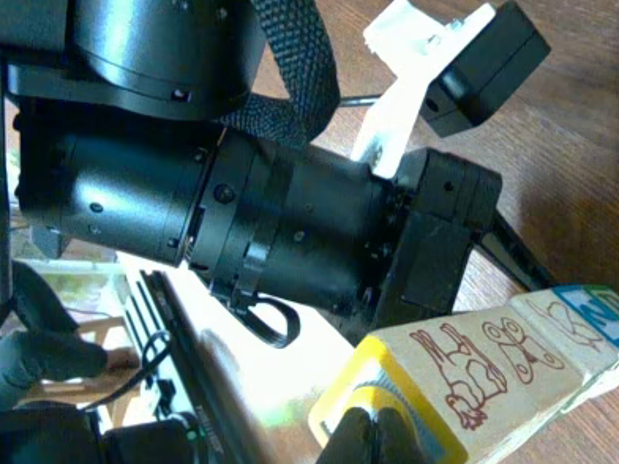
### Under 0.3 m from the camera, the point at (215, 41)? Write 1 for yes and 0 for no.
1

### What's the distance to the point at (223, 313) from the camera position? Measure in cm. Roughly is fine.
Around 43 cm.

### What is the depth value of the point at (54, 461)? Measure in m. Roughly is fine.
Around 0.32 m.

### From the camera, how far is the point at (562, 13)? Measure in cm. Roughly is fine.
Around 23 cm.

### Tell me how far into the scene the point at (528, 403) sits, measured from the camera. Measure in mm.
Around 109 mm.

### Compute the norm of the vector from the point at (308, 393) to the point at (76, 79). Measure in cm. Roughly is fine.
Around 26 cm.

